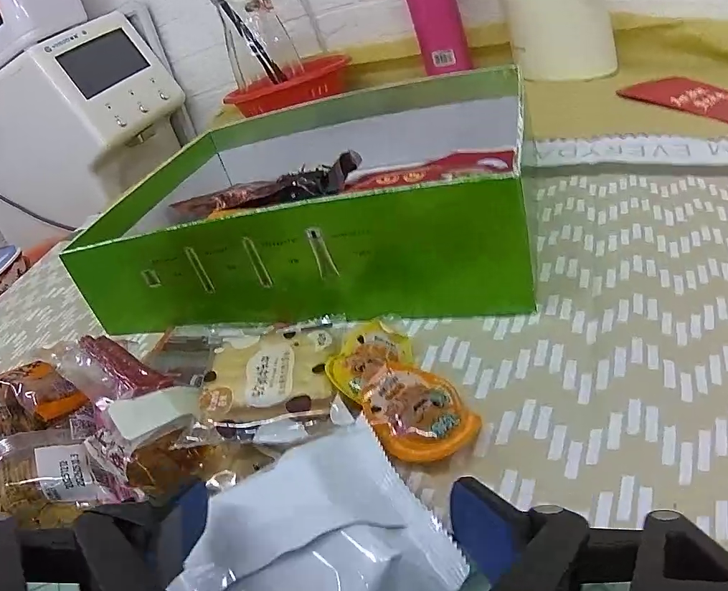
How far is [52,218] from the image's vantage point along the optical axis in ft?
2.81

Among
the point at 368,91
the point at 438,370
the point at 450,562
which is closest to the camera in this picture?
the point at 450,562

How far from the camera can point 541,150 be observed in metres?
0.39

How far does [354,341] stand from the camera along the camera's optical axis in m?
0.23

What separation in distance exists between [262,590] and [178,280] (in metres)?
0.20

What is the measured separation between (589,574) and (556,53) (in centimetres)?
60.1

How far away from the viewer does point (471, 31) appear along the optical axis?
26.01 inches

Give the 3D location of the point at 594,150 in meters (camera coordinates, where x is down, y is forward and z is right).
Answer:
(-0.112, 0.367, 0.173)

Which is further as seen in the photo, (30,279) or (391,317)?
(30,279)

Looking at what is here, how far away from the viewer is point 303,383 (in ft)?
0.71

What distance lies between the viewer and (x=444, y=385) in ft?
0.66

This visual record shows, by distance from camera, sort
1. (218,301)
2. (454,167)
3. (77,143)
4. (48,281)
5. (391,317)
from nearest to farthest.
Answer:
(391,317), (218,301), (454,167), (48,281), (77,143)

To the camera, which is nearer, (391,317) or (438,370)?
(438,370)

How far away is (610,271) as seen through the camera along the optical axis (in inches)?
9.66

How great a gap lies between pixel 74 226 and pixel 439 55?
2.191 ft

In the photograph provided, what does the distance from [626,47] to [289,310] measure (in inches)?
23.18

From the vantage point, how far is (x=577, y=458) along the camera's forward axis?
0.549 feet

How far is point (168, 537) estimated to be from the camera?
0.309ft

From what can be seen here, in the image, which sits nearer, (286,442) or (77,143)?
(286,442)

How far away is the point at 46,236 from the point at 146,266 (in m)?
0.78

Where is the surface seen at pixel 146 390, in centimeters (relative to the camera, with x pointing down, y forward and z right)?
(4.0, 21.8, -9.5)

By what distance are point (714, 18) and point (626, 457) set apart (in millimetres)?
672

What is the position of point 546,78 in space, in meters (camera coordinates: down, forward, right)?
(-0.258, 0.568, 0.215)
